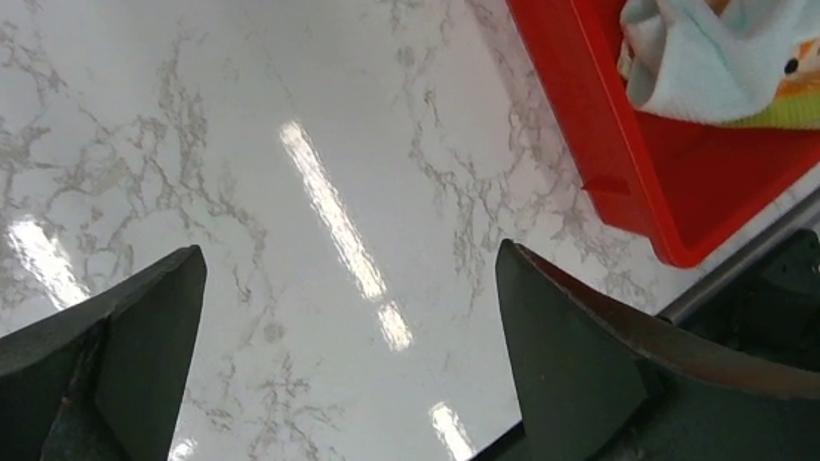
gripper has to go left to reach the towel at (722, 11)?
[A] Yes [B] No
[B] No
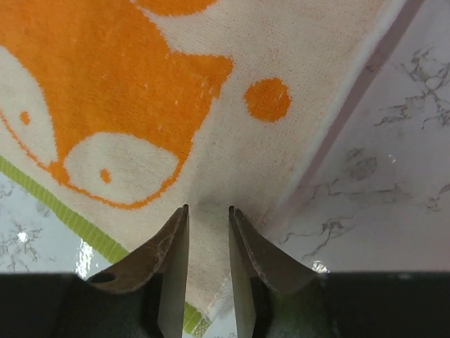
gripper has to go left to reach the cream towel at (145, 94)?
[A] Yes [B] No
[A] Yes
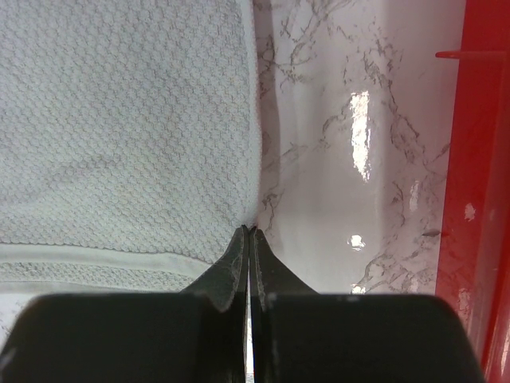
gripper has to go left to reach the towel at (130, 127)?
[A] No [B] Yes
[B] Yes
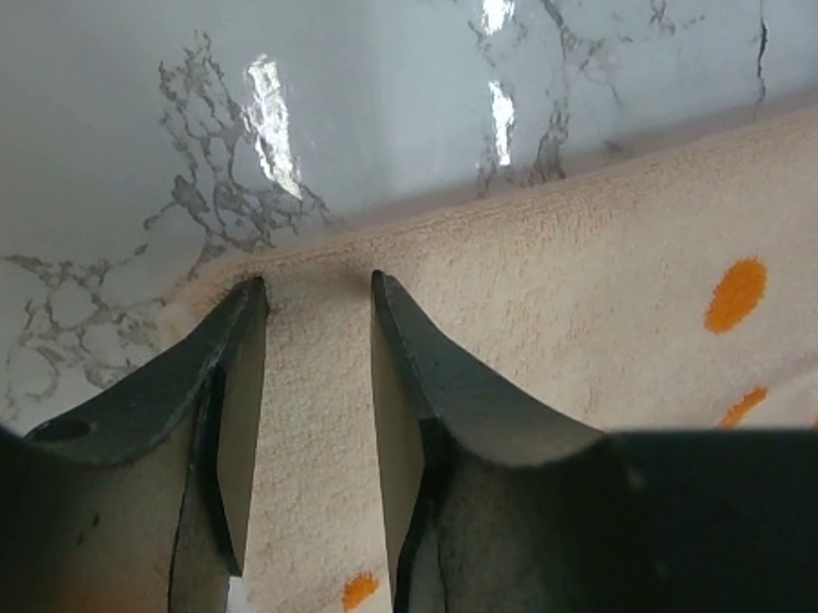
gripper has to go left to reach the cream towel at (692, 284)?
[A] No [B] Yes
[A] No
